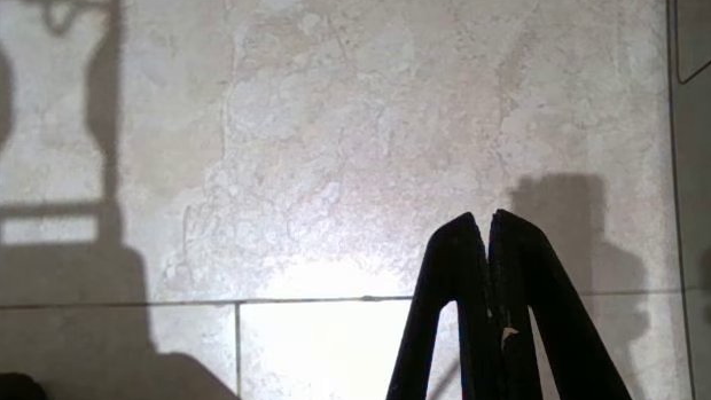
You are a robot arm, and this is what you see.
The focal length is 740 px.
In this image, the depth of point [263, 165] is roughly 62 cm.
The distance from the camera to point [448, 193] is 60 cm.
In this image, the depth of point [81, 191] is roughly 63 cm.
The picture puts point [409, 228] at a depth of 61 cm.
